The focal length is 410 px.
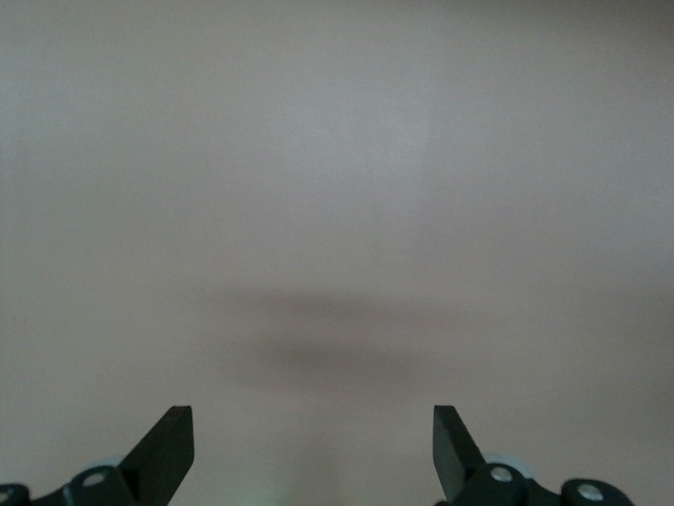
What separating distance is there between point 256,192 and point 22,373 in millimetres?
494

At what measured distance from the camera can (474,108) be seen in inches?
22.80

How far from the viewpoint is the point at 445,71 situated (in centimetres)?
57.3

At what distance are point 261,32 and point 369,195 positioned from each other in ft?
0.908

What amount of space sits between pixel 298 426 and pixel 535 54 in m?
0.660

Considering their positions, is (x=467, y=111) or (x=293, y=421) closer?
(x=467, y=111)

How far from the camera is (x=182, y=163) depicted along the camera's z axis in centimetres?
60.7

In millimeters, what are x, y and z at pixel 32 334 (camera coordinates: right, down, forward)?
(-499, 125, 655)

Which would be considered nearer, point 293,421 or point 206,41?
point 206,41

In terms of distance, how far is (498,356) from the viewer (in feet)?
2.070

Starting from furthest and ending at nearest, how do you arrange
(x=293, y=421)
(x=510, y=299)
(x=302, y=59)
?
(x=293, y=421) → (x=510, y=299) → (x=302, y=59)

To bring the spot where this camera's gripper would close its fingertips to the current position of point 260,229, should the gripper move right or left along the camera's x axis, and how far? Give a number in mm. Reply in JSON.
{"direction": "left", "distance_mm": 110}

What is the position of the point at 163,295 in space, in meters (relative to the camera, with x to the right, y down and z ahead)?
(-0.277, 0.060, 0.638)

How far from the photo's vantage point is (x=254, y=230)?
2.025 feet

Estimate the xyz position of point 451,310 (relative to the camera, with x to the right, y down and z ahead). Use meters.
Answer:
(0.170, 0.081, 0.623)

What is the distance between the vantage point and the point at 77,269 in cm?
63.7

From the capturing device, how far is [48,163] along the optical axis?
0.614 meters

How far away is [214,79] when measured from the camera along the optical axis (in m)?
0.588

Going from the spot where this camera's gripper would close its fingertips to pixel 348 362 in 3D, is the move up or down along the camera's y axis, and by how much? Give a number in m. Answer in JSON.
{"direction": "down", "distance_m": 0.102}

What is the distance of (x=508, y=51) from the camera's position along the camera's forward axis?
0.566 m

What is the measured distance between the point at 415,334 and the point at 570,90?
1.364 feet

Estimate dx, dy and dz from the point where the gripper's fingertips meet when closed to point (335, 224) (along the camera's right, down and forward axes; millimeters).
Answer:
(3, -112, 447)

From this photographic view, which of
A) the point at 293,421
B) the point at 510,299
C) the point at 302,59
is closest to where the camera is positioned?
the point at 302,59

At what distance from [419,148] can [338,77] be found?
0.154 m

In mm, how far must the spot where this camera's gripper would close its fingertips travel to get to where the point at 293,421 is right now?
539

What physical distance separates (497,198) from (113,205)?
57.8 cm

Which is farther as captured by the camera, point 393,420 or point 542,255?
point 393,420
